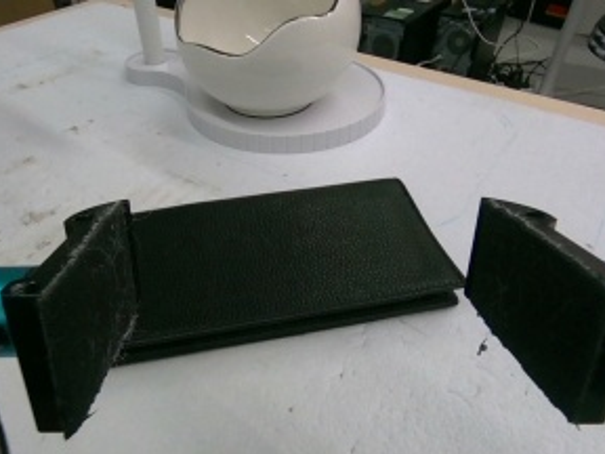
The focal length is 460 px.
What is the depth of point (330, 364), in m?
0.205
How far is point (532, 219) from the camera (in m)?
0.094
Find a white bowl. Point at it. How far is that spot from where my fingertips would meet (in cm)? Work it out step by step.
Where the fingertips would meet: at (302, 278), depth ≈ 11.2 cm
White bowl: at (267, 49), depth ≈ 28.5 cm
Ahead = object depth - fingertip depth = 28.5 - 11.2 = 17.3 cm
Right of the fingertips ≈ -0.8 cm
Down from the fingertips ≈ -13.3 cm
Distance = √(ahead² + right² + down²) = √(17.3² + (-0.8)² + (-13.3)²) = 21.8 cm
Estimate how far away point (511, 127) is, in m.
0.352
